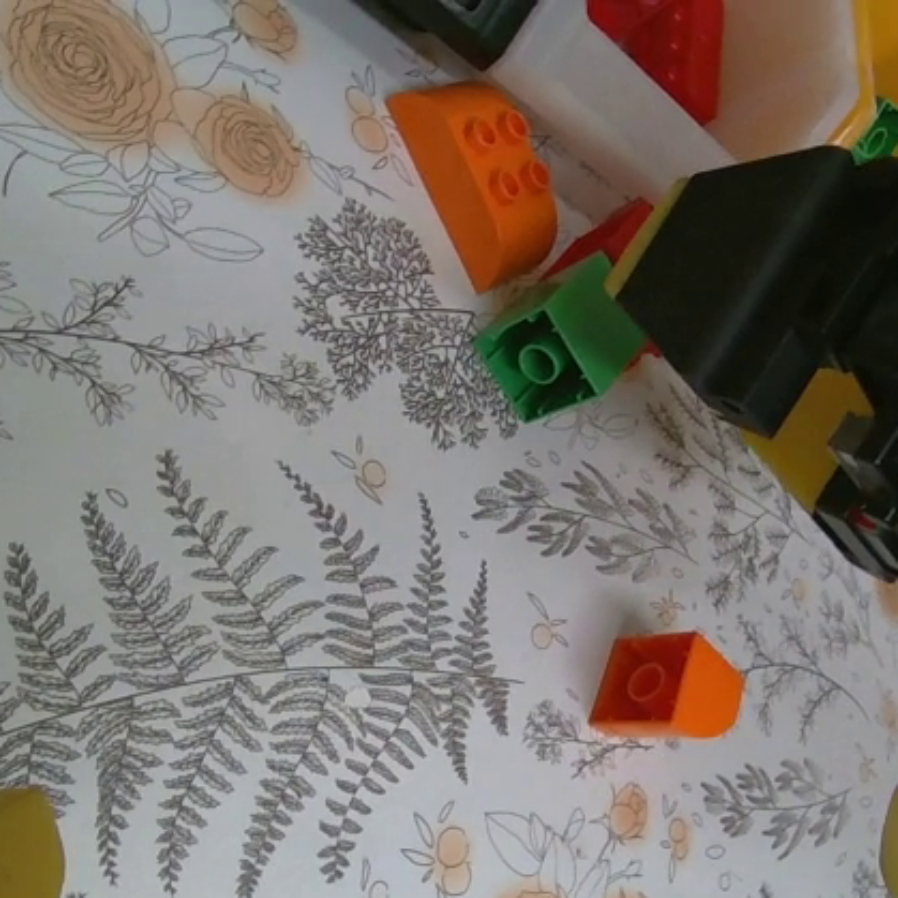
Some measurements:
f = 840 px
The green lego at pixel (560, 348) has a depth from the camera of two hundred forty-three millimetres.
The arm brings its fingertips to the orange lego at pixel (464, 133) by translating the gripper zero millimetres left, sixty-six millimetres up and one hundred ninety-seven millimetres forward.
The in-plane displacement between the gripper axis and the green lego at pixel (560, 348) amounts to twenty-eight millimetres right and nine millimetres up.
